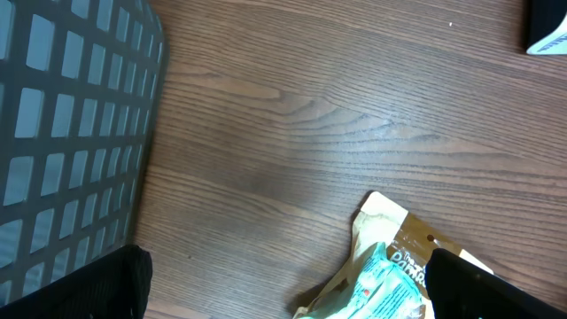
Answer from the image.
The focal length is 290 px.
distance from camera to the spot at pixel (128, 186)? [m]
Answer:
0.296 metres
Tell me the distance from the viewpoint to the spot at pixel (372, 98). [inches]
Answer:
12.6 inches
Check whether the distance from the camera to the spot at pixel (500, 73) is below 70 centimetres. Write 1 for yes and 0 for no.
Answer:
1
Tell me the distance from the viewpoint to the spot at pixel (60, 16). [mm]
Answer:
156 millimetres
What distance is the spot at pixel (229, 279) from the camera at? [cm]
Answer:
34.8 centimetres
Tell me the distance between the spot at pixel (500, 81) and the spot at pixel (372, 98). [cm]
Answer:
14.1 centimetres
